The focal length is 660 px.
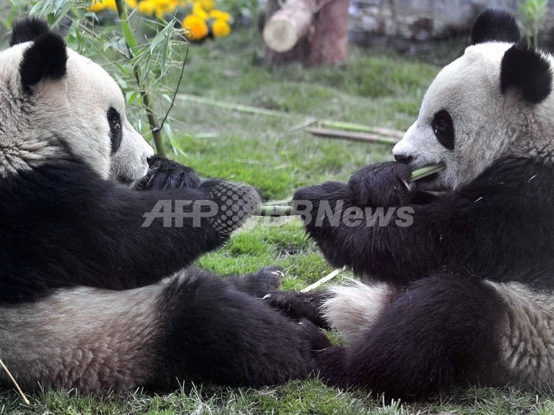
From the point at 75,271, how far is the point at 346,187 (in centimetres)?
161

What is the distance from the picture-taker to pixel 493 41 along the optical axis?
13.9ft

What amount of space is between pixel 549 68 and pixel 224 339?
2.21m

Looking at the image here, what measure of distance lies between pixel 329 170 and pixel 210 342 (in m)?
3.98

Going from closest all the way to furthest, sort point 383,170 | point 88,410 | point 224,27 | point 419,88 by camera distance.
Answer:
point 88,410, point 383,170, point 419,88, point 224,27

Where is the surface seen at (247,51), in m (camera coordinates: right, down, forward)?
(-0.52, -2.73, 11.59)

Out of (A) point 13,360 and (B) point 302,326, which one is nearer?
(A) point 13,360

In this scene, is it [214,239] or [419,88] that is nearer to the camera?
[214,239]

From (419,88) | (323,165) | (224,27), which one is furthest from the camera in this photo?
(224,27)

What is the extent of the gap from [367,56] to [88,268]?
8169 millimetres

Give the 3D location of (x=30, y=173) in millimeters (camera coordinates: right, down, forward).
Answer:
(-1196, -167, 3206)

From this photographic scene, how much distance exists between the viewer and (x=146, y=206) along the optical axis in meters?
3.39

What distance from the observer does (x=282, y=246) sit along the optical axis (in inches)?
211

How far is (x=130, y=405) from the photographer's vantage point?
324cm

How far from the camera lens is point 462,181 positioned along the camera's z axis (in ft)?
12.6

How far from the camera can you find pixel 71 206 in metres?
3.23

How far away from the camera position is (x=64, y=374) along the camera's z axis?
10.8 ft

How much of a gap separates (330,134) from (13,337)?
5.47 meters

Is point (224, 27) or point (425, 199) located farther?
point (224, 27)

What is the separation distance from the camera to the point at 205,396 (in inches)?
132

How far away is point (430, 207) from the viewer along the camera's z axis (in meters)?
3.57

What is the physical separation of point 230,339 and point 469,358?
1.21m

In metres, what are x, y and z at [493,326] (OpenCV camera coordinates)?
(1.10, 0.60, 3.35)
